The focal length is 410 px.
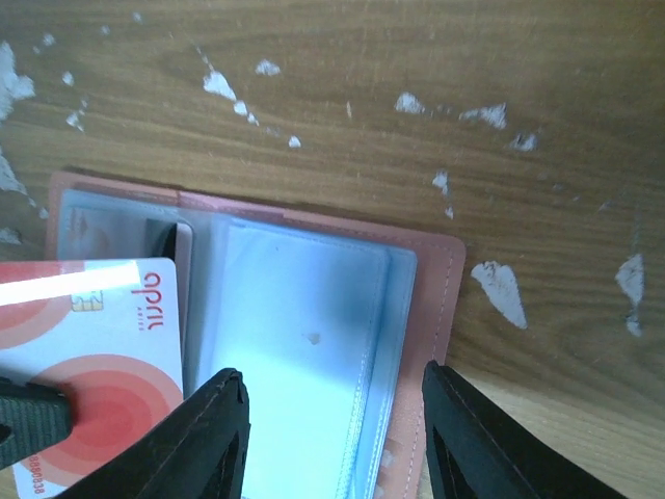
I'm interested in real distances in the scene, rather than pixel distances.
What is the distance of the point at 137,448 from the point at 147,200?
114 mm

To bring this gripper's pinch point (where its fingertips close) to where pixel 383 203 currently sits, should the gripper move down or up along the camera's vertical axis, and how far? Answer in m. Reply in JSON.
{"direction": "up", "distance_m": 0.048}

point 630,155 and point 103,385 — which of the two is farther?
point 103,385

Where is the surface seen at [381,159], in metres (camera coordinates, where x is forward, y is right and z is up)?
(0.128, 0.015, 0.029)

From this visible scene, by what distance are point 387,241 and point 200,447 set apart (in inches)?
3.21

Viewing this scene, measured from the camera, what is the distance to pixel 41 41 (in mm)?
161

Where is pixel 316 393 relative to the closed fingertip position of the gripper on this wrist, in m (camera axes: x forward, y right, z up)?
(0.039, -0.006, -0.014)

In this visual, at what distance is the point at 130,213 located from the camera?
0.15m

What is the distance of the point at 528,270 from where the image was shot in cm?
11.9

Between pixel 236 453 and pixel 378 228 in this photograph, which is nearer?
pixel 236 453

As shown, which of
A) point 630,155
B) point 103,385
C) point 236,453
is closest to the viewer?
point 236,453

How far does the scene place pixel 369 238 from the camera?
13.1 centimetres

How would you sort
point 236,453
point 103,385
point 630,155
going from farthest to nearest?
point 103,385
point 630,155
point 236,453

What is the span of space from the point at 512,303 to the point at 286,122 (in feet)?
0.30

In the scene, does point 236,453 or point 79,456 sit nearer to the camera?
point 236,453

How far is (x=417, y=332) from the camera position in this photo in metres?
0.13

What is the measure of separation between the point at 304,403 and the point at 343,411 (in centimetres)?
1.3

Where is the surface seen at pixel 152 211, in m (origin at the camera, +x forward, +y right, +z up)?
(0.149, -0.067, 0.015)

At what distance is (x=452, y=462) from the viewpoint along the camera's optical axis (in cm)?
8.1

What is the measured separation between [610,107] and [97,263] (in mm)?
155

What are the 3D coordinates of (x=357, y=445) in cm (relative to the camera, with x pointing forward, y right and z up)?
(13.5, 0.8, -6.5)

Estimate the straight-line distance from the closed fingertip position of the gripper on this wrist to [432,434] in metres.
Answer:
0.02

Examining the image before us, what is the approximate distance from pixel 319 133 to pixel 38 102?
0.12 meters

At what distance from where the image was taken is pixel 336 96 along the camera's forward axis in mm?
130

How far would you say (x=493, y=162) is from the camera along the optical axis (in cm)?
11.9

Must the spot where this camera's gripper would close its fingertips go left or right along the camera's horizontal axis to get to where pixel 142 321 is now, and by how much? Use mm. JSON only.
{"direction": "left", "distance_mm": 62}

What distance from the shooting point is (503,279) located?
0.12 metres
